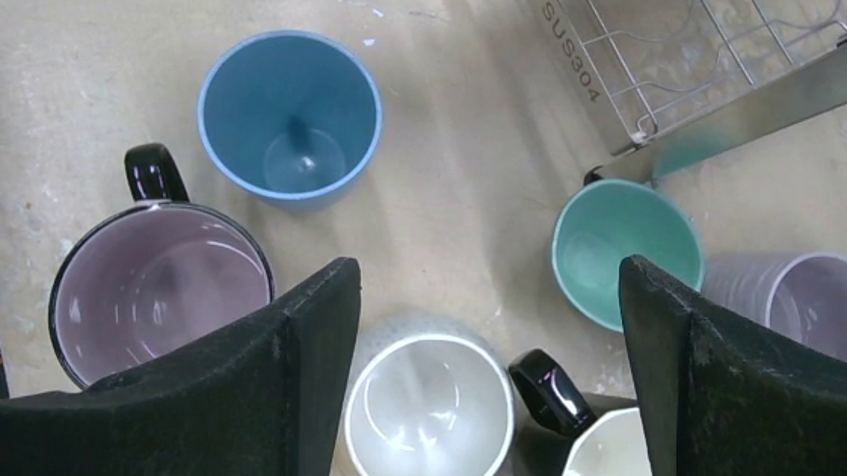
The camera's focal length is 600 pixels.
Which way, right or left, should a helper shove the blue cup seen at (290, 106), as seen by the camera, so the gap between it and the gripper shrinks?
right
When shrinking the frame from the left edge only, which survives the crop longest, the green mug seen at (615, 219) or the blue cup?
the green mug
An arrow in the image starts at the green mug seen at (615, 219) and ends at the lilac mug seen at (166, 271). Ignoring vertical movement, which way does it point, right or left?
left
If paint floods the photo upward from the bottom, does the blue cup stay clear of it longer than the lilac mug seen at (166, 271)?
yes
